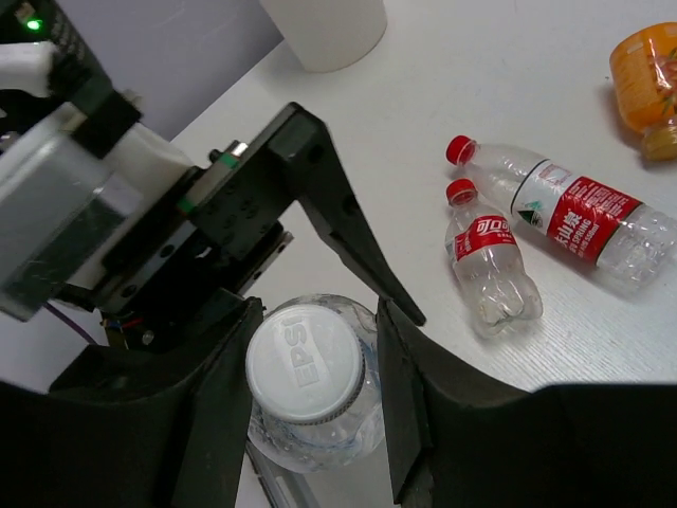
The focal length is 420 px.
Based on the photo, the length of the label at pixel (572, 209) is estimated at 8.7 centimetres.
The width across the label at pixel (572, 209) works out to 5.9 centimetres.
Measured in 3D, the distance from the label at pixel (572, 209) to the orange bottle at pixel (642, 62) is 16.2 centimetres.
